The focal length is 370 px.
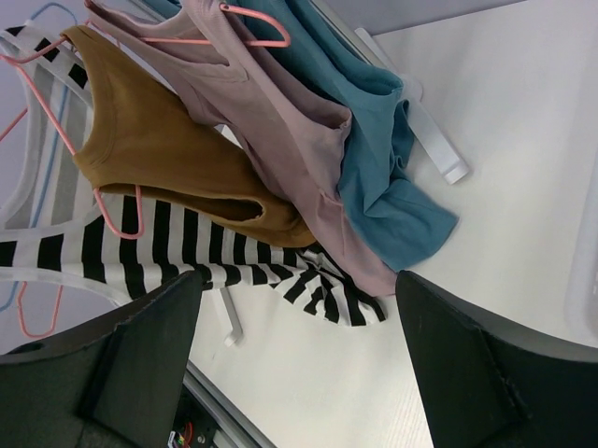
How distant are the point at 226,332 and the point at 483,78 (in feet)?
1.896

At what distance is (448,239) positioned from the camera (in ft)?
1.504

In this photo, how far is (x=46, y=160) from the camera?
370 mm

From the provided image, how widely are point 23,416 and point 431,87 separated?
58.8 centimetres

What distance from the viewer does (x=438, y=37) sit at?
1.827 ft

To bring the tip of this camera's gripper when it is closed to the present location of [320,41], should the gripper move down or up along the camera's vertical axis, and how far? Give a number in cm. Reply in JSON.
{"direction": "up", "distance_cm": 18.3}

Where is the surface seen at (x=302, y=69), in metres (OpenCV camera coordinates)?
(0.000, -0.154, 0.354)

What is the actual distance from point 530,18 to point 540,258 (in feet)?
1.037

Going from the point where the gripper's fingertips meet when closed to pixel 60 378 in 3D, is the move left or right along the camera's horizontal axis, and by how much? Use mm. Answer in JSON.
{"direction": "left", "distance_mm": 39}

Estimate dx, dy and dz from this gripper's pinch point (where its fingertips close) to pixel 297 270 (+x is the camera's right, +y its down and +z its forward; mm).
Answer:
(-6, 42, 387)

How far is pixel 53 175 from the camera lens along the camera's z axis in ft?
1.219

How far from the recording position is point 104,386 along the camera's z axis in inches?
2.96

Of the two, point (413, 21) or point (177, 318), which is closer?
point (177, 318)

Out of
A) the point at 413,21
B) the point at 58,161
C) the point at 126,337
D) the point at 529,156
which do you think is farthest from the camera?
the point at 413,21

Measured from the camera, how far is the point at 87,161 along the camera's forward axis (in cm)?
35.6

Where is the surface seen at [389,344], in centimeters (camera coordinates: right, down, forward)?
(11.2, 15.2, 47.4)

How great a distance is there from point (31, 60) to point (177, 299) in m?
0.398

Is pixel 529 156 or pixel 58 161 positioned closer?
pixel 58 161

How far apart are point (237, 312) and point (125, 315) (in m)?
0.621

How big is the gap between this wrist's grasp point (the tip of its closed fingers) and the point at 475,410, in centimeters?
8.1

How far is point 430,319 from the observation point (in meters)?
0.110

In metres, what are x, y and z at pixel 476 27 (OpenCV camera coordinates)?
(0.248, -0.287, 0.516)

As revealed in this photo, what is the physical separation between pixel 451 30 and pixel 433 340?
1.897 ft

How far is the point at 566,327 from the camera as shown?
1.163 feet

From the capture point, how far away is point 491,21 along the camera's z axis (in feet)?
1.650

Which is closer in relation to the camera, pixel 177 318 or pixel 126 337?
pixel 126 337

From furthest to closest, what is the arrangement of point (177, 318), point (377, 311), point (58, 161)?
point (377, 311) > point (58, 161) > point (177, 318)
